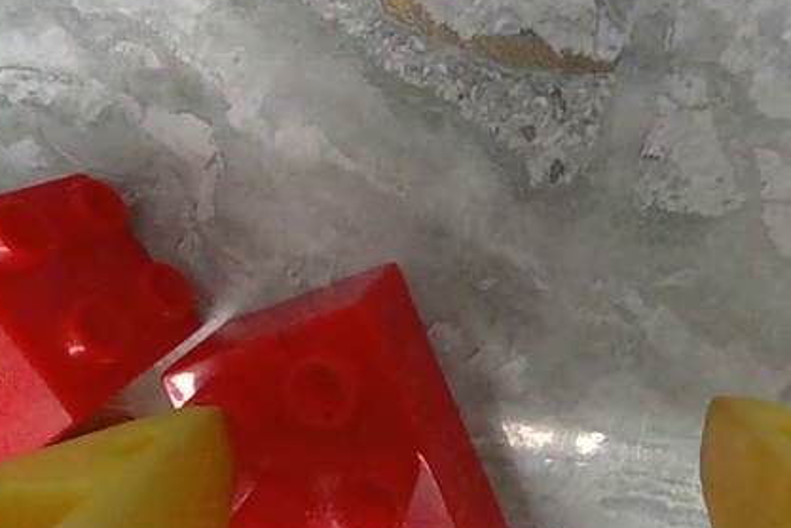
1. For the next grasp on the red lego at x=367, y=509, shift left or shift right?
Left.
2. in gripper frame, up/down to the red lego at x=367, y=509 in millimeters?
Down: 12 millimeters.
